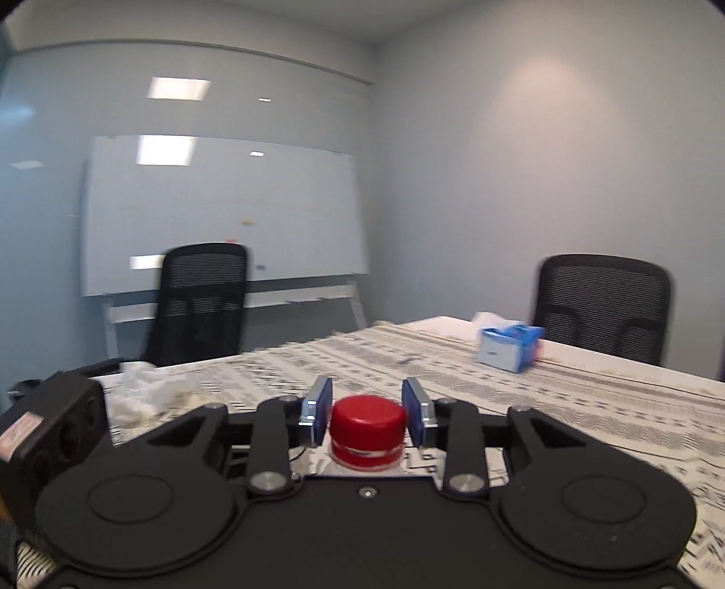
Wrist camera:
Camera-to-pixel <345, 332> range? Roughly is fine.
8 ft.
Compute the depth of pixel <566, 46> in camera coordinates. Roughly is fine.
4 ft.
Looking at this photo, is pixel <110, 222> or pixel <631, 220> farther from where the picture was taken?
Pixel <110, 222>.
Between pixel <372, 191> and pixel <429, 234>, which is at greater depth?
Pixel <372, 191>.
